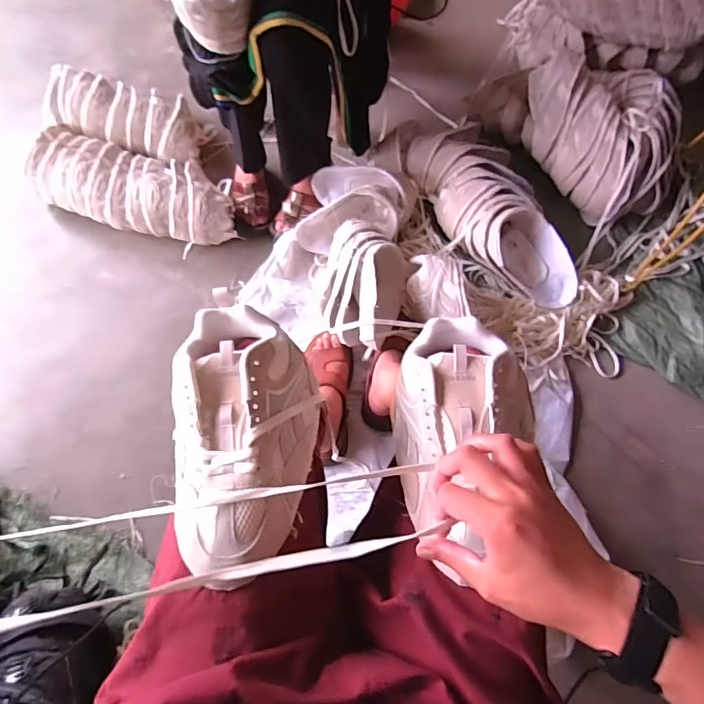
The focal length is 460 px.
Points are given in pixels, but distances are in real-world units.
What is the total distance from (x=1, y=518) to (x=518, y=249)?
3.847ft

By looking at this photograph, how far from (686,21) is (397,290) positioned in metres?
0.87

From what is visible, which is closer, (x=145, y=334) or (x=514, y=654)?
(x=514, y=654)

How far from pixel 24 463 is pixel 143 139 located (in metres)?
0.78

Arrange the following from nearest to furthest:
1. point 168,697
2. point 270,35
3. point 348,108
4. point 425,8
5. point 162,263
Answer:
point 168,697 → point 270,35 → point 348,108 → point 162,263 → point 425,8

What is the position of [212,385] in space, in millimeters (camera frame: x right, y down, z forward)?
(-128, 31, 424)

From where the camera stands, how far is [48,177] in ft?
3.44

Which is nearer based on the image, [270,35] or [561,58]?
[270,35]

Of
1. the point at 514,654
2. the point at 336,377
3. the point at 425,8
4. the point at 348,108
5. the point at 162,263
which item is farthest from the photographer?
the point at 425,8

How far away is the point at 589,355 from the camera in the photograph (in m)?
1.03

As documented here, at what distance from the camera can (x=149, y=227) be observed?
1.06 metres

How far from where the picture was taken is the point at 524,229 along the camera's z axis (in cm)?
104.7

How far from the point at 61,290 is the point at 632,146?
137.6cm

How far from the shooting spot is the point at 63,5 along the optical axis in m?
1.42

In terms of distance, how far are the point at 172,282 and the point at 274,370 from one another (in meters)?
0.78

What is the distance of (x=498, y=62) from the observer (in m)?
1.33

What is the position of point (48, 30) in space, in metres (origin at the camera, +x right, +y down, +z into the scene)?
(-0.920, -0.976, 1.404)

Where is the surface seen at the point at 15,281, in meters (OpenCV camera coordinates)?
(-0.796, -0.166, 1.092)

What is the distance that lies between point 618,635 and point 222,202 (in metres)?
1.03

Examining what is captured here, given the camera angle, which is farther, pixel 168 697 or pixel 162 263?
pixel 162 263

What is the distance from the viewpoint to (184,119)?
43.70 inches

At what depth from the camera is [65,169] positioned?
1028mm

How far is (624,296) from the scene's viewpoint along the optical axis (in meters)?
1.05
